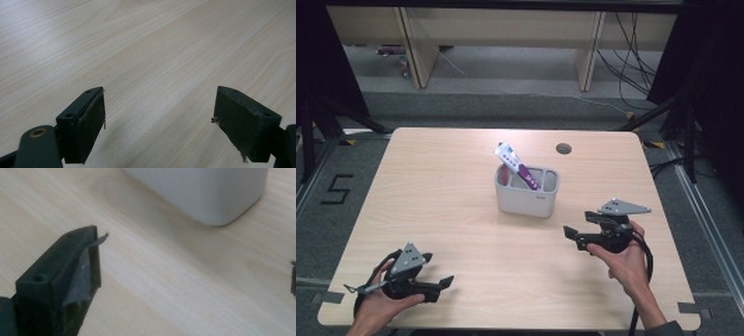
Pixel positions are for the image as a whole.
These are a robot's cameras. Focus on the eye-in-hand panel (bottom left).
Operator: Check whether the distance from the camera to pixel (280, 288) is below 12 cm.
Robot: No
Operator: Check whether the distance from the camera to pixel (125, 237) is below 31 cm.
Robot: Yes
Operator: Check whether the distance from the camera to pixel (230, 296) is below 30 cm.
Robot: Yes
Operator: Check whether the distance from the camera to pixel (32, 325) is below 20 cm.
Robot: Yes
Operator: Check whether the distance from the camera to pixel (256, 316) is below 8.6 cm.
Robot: No
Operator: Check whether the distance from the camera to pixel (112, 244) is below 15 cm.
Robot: No
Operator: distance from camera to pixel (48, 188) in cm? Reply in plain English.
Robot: The distance between the lens and pixel (48, 188) is 29.5 cm.
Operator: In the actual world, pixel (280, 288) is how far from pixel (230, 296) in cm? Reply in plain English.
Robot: The distance of pixel (280, 288) from pixel (230, 296) is about 3.3 cm.
